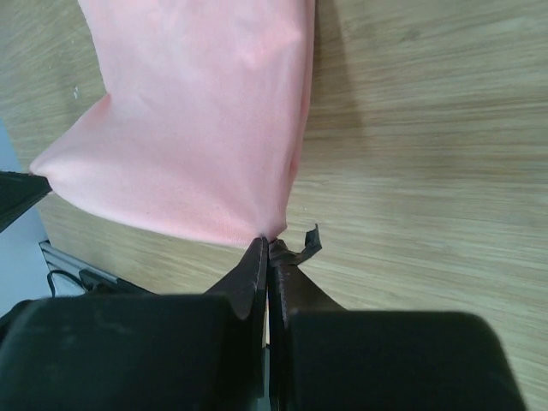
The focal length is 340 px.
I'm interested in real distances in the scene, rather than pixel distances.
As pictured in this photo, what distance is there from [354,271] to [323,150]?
0.086 meters

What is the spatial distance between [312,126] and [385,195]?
0.204ft

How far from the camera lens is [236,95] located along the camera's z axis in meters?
0.222

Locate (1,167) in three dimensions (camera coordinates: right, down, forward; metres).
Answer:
(-0.530, -0.073, 0.641)

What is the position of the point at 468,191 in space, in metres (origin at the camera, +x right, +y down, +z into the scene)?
(0.098, -0.007, 0.169)

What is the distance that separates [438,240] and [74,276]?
66.9 cm

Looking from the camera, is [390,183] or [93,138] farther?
[93,138]

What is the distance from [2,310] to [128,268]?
16.97 inches

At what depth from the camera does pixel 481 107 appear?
154 millimetres

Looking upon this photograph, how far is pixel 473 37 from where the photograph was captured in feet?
0.481

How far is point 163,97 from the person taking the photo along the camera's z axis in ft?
0.879

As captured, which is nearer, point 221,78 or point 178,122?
point 221,78

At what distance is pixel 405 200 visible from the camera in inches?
7.54

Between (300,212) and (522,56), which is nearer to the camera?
(522,56)

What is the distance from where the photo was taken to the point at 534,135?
0.477ft

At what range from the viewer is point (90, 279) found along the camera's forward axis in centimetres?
56.5

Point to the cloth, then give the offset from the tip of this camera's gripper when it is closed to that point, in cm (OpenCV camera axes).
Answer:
(205,128), offset (-4.7, -7.3, 9.1)

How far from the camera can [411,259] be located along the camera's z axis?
0.202m
